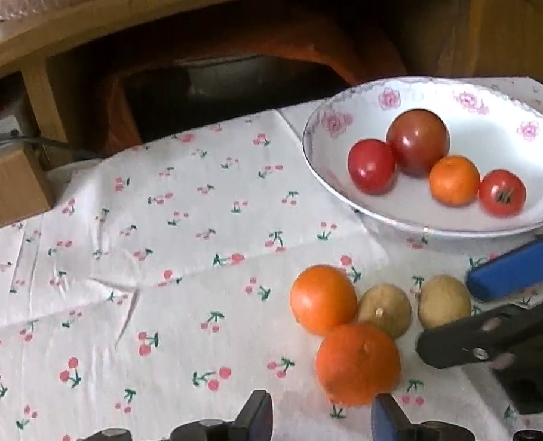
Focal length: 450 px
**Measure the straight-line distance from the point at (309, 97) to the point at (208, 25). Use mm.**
132 millimeters

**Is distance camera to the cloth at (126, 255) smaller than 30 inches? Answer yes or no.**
Yes

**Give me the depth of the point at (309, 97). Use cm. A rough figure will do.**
46 centimeters

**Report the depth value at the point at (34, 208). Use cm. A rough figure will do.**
32 centimeters

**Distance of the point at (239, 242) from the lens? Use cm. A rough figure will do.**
27 centimeters

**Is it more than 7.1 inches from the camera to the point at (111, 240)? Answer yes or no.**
Yes

